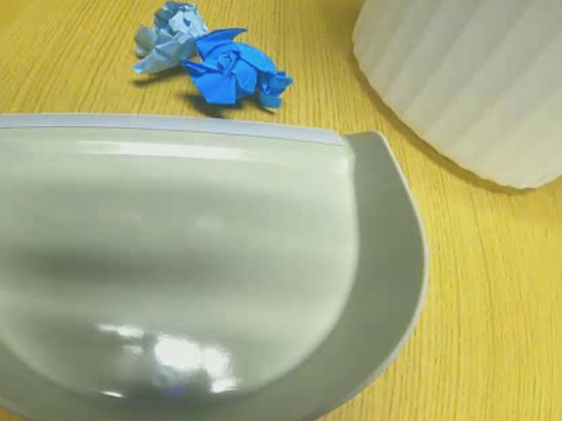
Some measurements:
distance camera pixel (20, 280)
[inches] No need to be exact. About 5 in from the camera.
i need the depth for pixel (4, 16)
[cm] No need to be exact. Around 22 cm.
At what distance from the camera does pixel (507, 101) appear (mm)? Its depth is about 197 mm.
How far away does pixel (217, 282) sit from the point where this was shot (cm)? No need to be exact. The camera is 16 cm from pixel (217, 282).
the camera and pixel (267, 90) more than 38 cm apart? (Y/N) N
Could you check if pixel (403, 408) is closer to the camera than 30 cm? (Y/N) Y
